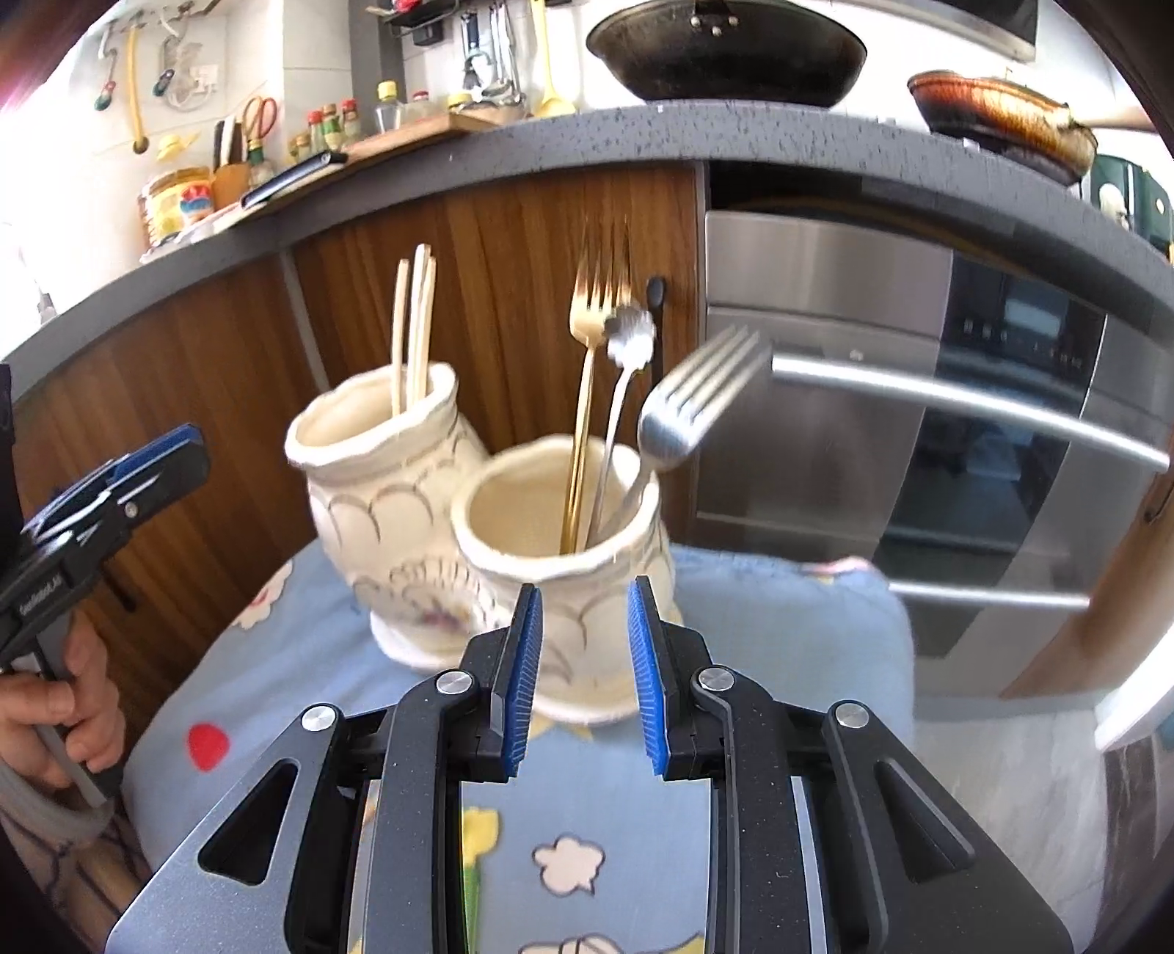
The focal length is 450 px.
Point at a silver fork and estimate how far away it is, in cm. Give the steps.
Pixel: (703, 385)
Endpoints: (642, 406), (695, 450)
Size in pixels = sqrt((695 - 642)**2 + (450 - 406)**2) = 69 px
True size ~ 2.5 cm
Depth = focal length * true size / size in pixels = 450 * 2.5 / 69 = 16.3 cm
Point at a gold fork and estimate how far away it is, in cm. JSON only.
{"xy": [593, 303], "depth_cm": 19.5}
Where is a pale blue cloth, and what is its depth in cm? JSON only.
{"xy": [821, 641], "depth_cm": 22.6}
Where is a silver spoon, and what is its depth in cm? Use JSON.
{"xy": [629, 329], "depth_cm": 18.3}
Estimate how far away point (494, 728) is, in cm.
6.8
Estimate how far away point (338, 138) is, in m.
0.568
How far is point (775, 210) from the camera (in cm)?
27.1
